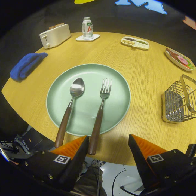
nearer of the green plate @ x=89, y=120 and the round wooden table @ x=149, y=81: the green plate
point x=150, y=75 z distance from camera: 0.25 m
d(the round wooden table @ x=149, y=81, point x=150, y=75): 0.03 m
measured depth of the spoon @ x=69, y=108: 0.18 m
